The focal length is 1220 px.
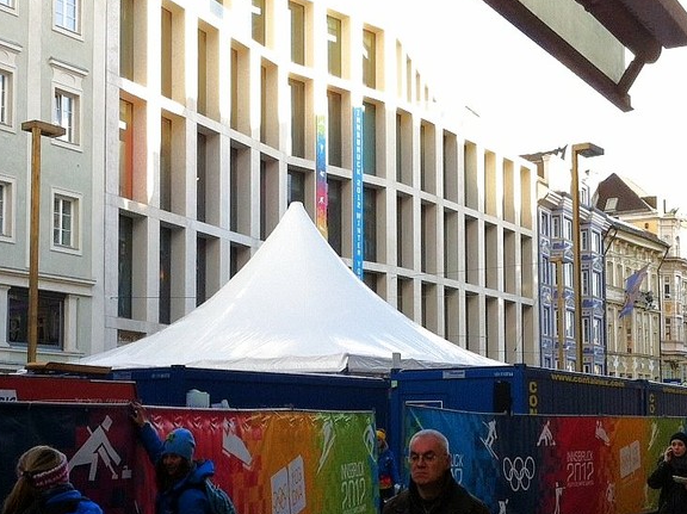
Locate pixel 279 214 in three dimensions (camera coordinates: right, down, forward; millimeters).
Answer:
(-2510, -1679, 48144)

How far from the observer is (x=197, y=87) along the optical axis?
44110 mm

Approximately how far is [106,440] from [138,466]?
43 cm

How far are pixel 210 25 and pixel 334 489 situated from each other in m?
34.0

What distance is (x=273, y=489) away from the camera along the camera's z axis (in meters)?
10.3

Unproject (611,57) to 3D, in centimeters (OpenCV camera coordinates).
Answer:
(104, -77, 485)

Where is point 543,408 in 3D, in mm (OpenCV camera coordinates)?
(3450, 2618, 21123)

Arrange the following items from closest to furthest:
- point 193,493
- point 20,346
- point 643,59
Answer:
point 643,59 → point 193,493 → point 20,346

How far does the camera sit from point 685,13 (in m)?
4.45

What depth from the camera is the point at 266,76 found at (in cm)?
4890

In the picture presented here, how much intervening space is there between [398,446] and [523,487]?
2371 millimetres

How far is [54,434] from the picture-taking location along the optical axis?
6.84m

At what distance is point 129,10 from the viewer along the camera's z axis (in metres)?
41.0

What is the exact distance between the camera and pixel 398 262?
187 ft

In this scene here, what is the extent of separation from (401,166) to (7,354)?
90.0 feet

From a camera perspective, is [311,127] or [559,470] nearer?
[559,470]

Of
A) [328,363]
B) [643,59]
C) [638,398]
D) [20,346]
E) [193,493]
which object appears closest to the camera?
[643,59]

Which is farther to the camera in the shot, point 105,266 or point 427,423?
point 105,266

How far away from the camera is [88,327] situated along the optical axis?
122 feet

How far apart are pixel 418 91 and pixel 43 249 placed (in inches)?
1106

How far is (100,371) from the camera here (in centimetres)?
1396

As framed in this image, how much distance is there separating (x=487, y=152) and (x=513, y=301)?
829 centimetres

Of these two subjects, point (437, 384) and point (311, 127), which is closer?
point (437, 384)
